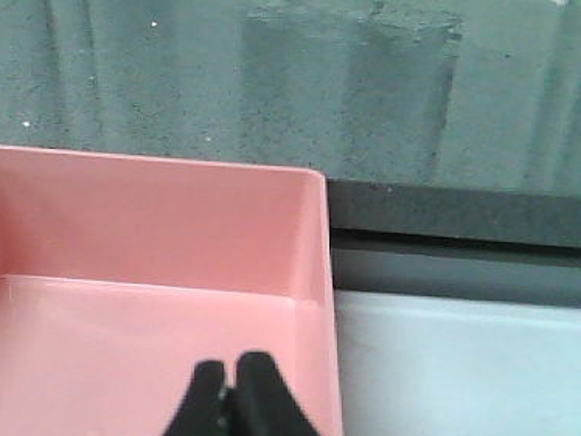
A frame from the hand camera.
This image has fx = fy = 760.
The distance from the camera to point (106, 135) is 0.556m.
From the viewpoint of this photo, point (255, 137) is 0.579m away.
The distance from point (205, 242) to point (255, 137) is 0.097m.
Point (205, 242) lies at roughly 0.533m from the camera.
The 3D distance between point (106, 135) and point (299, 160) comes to 0.144m.
